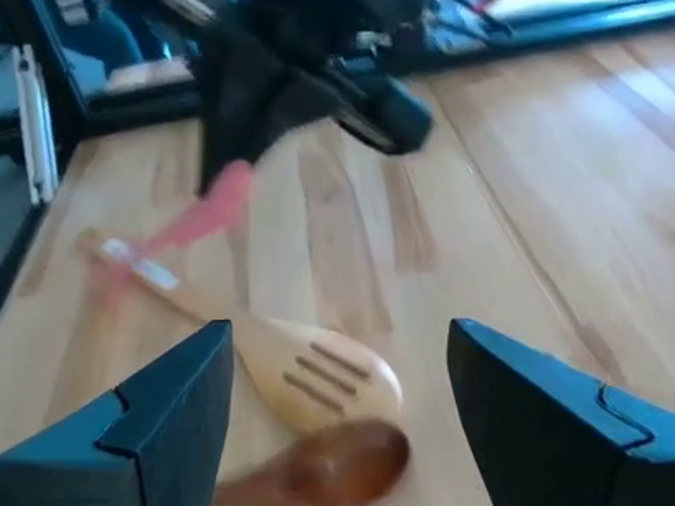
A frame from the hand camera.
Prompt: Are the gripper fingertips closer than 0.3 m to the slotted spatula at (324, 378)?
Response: yes

